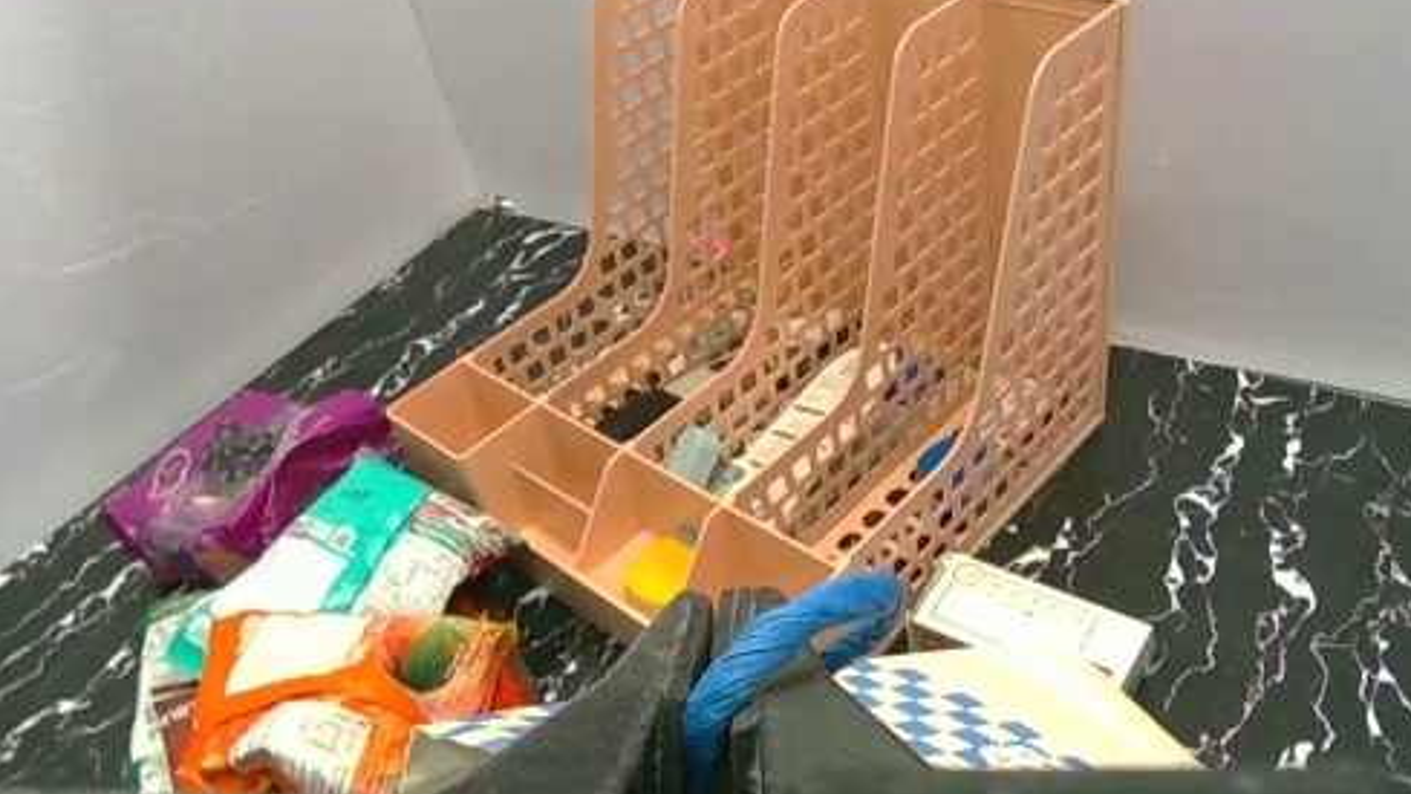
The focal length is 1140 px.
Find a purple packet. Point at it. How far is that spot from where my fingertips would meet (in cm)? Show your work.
Where the fingertips would meet: pixel (719, 610), depth: about 14.9 cm
Purple packet: pixel (243, 472), depth: about 70.9 cm
Ahead = object depth - fingertip depth = 70.9 - 14.9 = 56.0 cm
Right of the fingertips: about -32.9 cm
Down from the fingertips: about -2.3 cm
Total distance = sqrt(ahead^2 + right^2 + down^2) = sqrt(56.0^2 + (-32.9)^2 + (-2.3)^2) = 65.0 cm
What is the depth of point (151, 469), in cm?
73.0
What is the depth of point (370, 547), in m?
0.630
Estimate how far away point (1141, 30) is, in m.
0.679
